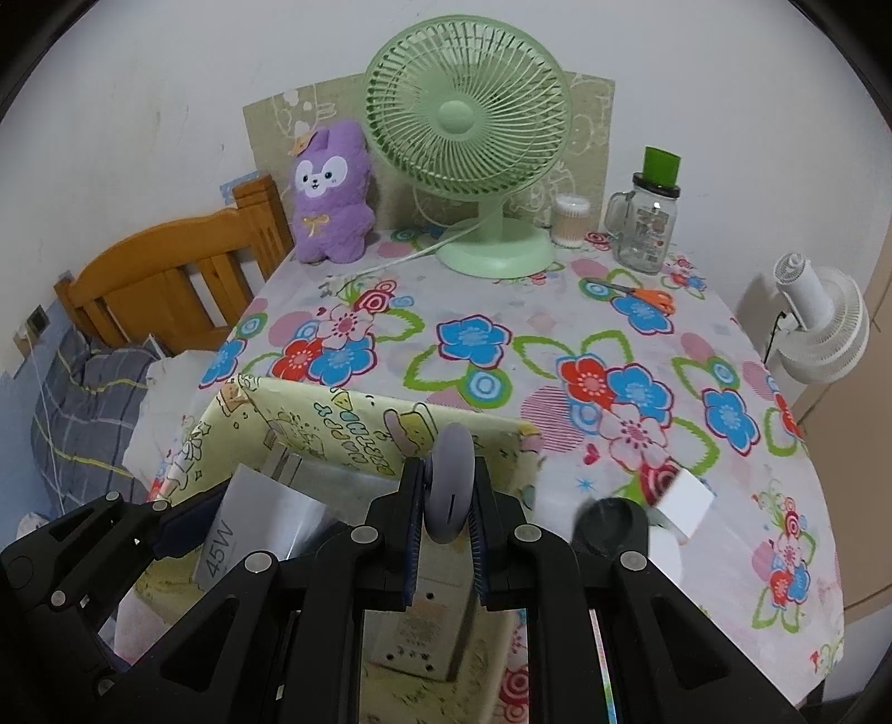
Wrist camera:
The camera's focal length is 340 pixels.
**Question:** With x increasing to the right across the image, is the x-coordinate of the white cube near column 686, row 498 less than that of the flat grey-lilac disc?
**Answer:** no

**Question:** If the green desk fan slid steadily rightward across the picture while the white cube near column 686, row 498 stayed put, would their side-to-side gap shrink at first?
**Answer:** yes

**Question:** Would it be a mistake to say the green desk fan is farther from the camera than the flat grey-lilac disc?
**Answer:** no

